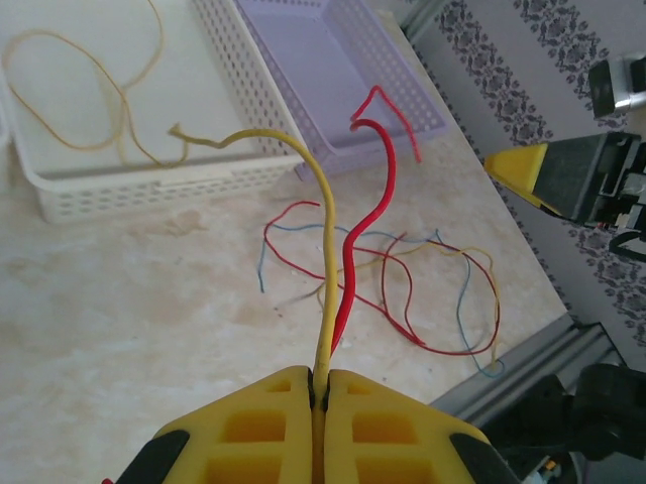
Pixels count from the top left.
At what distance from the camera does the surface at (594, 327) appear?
about 70.4 centimetres
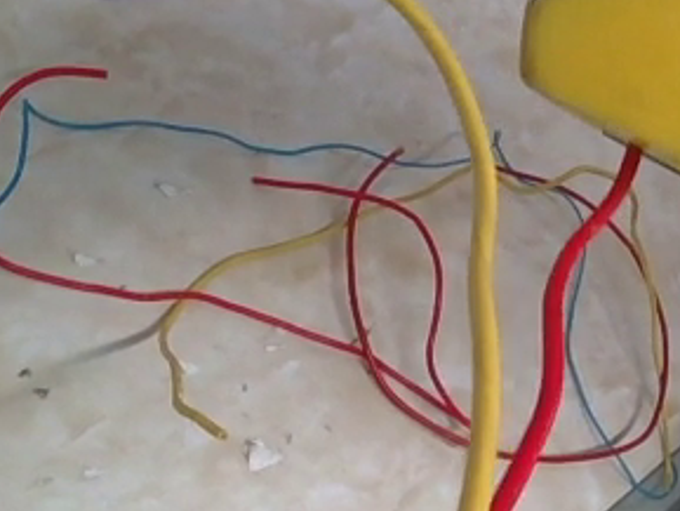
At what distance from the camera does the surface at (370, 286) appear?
about 42.4 centimetres
